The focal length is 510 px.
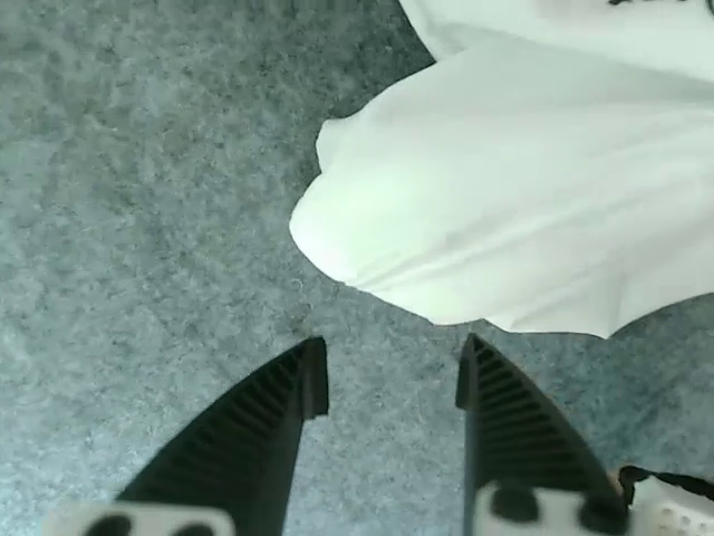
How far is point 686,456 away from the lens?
0.808 ft

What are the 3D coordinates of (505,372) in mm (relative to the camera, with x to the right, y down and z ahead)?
(35, 24, 113)

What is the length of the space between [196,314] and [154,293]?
17 mm

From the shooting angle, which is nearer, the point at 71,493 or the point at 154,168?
the point at 154,168

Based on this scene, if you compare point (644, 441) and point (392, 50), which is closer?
point (392, 50)

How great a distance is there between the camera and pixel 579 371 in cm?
22.1

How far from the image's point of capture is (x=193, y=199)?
173 millimetres

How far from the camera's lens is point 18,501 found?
250 mm

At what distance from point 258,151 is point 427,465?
6.25 inches

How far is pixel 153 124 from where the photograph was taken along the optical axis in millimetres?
161

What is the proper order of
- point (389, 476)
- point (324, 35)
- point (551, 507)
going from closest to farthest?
point (551, 507) < point (324, 35) < point (389, 476)

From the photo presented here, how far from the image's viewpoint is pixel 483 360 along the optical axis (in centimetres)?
11.9

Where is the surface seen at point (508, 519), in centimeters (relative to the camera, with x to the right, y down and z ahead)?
(2.3, 3.6, 7.2)

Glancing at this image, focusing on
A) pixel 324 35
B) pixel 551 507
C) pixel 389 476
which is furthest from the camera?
pixel 389 476

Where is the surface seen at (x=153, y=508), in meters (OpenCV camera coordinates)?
(-0.028, 0.036, 0.075)

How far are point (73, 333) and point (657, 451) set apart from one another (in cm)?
26.6

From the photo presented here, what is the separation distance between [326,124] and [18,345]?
15.0cm

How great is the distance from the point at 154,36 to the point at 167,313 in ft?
0.318

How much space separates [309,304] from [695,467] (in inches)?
8.44

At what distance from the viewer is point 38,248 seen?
0.180 meters

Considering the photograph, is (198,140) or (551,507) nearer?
(551,507)

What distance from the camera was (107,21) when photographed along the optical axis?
0.483ft

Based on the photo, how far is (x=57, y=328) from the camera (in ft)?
0.648
